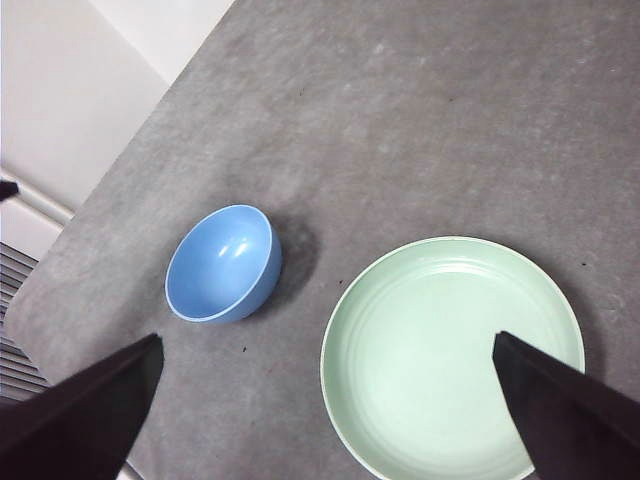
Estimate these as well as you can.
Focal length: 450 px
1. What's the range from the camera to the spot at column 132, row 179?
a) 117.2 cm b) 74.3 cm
b) 74.3 cm
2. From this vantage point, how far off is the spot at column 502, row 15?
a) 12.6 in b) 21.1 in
b) 21.1 in
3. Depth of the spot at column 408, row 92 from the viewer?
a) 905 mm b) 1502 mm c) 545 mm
c) 545 mm
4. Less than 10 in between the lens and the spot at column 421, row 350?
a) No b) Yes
a) No
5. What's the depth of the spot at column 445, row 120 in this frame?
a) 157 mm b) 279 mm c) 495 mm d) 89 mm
c) 495 mm
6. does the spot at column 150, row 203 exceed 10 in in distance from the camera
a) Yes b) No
a) Yes
